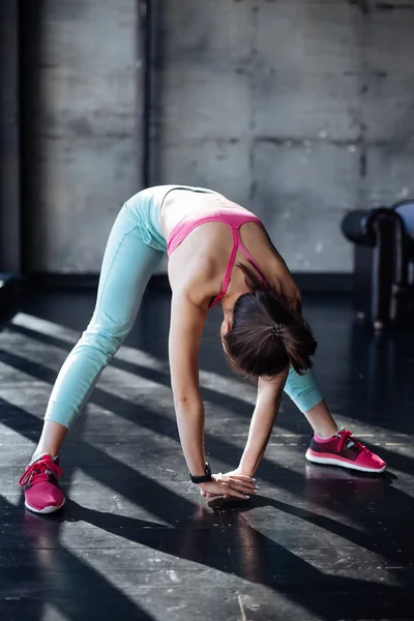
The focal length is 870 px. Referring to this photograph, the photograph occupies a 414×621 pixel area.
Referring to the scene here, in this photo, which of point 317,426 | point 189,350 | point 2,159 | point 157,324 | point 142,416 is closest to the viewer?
point 189,350

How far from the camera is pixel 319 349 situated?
484 cm

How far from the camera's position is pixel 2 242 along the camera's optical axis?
690 centimetres

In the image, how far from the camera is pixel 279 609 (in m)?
1.87

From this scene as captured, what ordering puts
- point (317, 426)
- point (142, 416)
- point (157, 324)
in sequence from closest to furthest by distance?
point (317, 426)
point (142, 416)
point (157, 324)

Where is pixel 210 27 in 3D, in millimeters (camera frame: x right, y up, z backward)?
(29, 2270, -6961)

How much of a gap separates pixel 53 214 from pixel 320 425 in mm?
4740

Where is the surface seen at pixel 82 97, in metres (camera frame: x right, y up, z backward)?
(-1.01, 1.72, -7.01)

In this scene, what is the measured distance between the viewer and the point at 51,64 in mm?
6961

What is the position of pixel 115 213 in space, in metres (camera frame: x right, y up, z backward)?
(-0.75, 0.79, -7.08)

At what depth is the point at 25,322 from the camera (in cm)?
544

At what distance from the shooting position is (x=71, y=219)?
7141 millimetres

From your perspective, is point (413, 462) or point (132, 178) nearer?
point (413, 462)

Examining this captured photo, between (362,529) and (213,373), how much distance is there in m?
1.94

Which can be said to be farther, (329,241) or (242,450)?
(329,241)

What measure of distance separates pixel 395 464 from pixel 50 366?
6.41ft

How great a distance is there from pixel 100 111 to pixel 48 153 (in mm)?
551

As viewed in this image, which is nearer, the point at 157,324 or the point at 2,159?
the point at 157,324

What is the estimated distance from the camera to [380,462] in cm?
277

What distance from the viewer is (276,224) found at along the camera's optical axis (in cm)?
716

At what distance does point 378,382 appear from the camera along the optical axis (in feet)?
13.3

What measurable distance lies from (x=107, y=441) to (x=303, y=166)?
453 centimetres

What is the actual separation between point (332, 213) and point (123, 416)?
4204 mm
